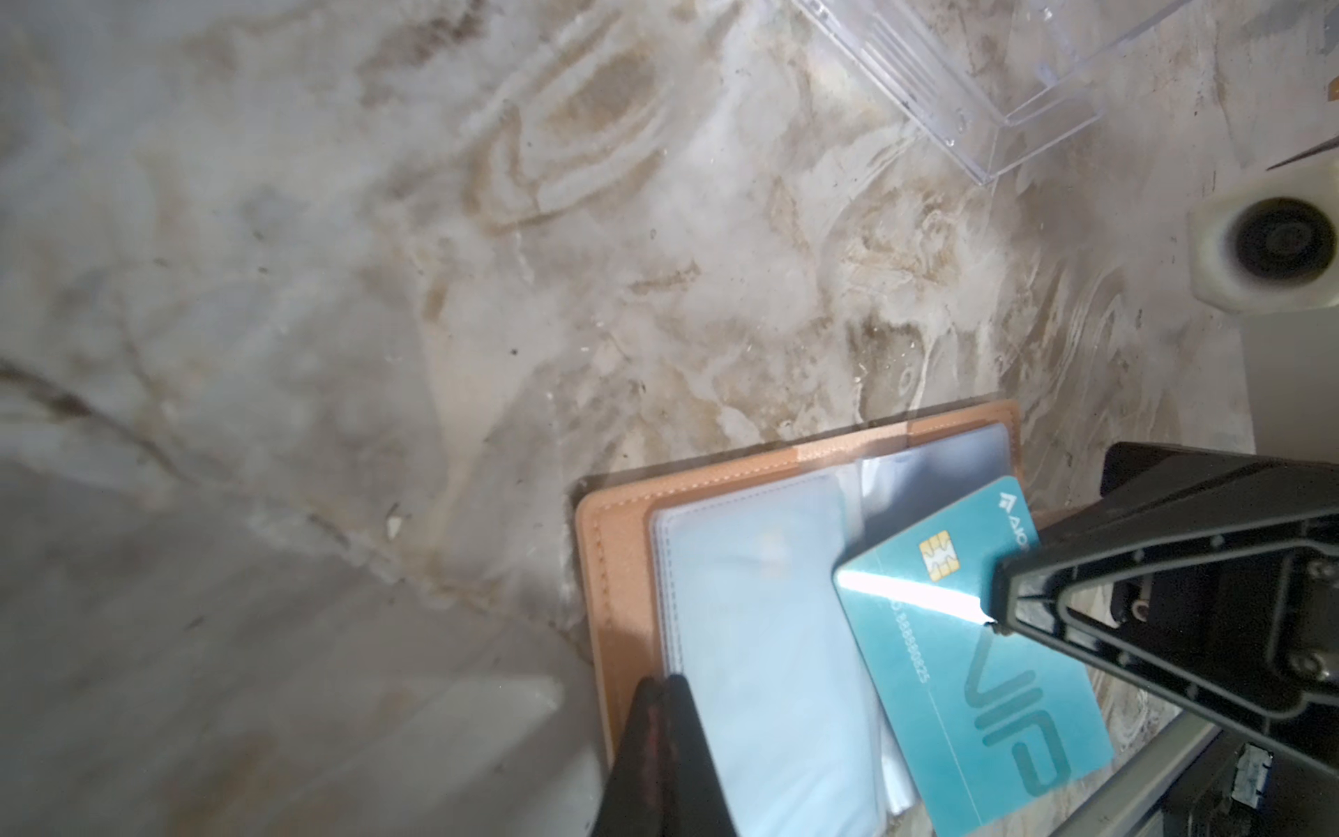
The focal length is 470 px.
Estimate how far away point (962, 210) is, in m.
0.154
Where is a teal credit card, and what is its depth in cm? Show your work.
Pixel: (992, 710)
Edge pixels: (920, 522), (1033, 799)
Apparent span = sqrt((1033 - 920)^2 + (799 - 522)^2) = 299 px
Real span ≈ 8.4 cm
Depth = focal length * real span / apparent span = 470 * 8.4 / 299 = 13.2 cm
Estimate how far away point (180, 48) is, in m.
0.067
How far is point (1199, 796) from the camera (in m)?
0.252
